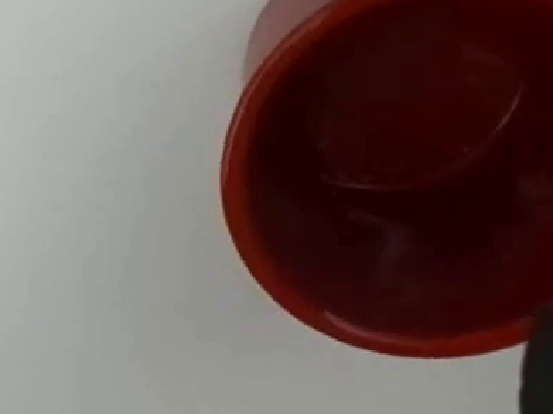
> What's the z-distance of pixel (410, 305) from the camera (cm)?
27cm
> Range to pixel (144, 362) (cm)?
35cm
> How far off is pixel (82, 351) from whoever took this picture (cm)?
35cm
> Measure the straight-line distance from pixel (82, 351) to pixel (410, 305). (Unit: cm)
13cm
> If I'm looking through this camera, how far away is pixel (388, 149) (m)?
0.32m
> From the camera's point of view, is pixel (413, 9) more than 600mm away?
no
